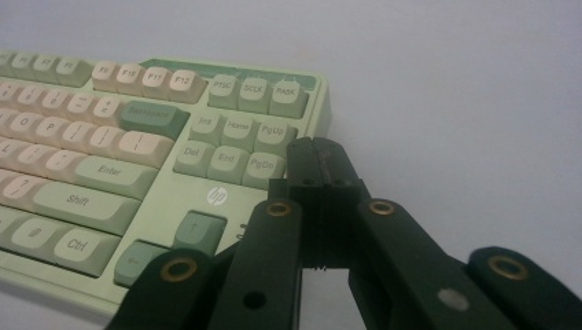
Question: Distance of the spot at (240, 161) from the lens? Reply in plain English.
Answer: Around 0.147 m.

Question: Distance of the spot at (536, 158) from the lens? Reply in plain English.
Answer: Around 0.176 m.

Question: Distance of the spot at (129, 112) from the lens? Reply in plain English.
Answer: Around 0.168 m.

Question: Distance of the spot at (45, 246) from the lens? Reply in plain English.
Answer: Around 0.130 m.

